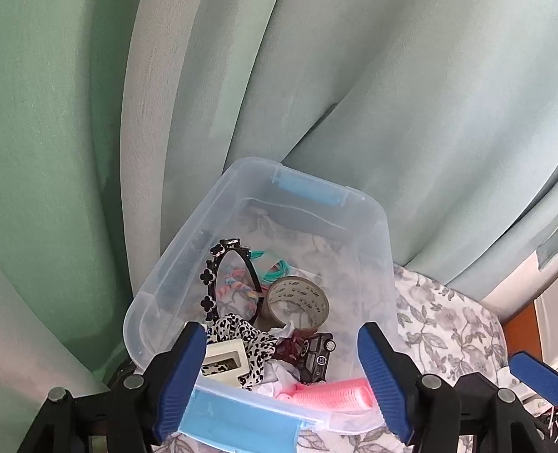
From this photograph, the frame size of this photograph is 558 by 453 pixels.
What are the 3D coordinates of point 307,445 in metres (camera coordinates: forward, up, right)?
(0.244, -0.245, 0.032)

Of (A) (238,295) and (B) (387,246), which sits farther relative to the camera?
(A) (238,295)

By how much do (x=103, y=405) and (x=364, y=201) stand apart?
13.26 inches

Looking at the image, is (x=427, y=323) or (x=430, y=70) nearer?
(x=430, y=70)

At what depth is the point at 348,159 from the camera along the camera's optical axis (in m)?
0.374

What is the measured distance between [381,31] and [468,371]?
1.724 feet

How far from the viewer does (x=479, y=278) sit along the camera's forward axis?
44.6 cm

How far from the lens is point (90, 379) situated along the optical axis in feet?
0.788

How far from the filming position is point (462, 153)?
0.315 metres

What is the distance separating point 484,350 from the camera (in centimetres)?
39.7

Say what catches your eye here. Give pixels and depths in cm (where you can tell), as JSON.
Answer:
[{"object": "pink roller", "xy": [338, 392], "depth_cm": 16.6}, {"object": "blue latch", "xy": [243, 429], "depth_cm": 14.6}, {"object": "teal coil", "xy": [277, 270], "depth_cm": 37.8}, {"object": "clear bin", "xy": [172, 270]}, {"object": "black headband", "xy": [211, 283]}, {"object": "dark toy car", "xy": [318, 354], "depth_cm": 26.1}]

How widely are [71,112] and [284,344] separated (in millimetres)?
311

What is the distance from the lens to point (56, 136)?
0.182 meters

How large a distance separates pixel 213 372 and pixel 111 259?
26.0 cm

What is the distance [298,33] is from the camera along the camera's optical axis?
0.865ft

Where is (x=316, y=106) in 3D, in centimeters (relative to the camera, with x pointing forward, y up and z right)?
(34.1, 15.8, 4.8)

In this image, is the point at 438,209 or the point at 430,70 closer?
the point at 430,70

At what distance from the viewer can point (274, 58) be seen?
282 mm
